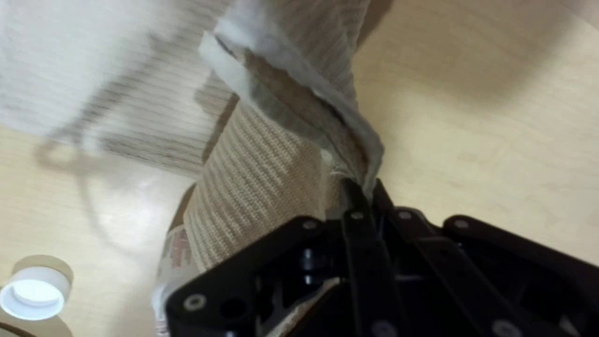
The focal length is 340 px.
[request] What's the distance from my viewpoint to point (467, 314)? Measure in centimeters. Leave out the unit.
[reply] 7.5
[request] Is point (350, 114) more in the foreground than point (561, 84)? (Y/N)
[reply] Y
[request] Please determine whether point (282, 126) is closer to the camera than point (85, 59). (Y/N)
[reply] Y
